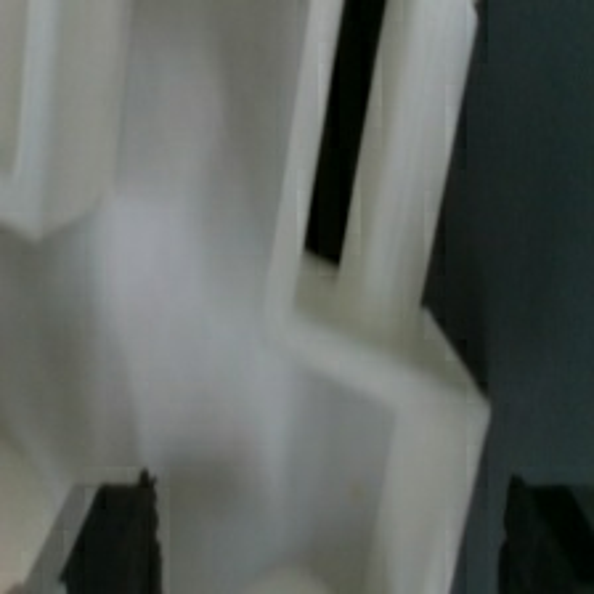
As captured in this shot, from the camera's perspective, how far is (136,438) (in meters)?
0.096

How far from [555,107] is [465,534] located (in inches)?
2.31

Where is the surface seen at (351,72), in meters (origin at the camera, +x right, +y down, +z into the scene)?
(0.010, -0.026, 0.087)

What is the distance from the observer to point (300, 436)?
9.7cm

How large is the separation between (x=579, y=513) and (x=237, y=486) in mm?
68

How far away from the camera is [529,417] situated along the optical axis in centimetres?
9.9

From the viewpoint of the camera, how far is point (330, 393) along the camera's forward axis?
9.6 centimetres

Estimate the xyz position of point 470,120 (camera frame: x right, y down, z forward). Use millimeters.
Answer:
(36, -21, 90)

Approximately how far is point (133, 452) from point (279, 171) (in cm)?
4.9

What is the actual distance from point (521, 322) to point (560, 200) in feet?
0.056

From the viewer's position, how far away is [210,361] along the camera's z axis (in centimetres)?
9.4

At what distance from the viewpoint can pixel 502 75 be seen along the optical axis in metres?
0.089

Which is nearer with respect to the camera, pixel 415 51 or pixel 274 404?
pixel 415 51

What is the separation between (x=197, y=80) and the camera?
86mm

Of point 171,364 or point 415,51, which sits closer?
point 415,51

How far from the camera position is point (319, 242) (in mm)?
92

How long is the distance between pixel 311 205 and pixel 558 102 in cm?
5.4

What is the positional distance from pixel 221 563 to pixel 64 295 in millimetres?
49

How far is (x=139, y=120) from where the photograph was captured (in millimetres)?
87

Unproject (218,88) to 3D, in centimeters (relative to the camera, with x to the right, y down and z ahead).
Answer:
(-1.7, -2.3, 8.6)

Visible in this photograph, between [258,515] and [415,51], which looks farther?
[258,515]
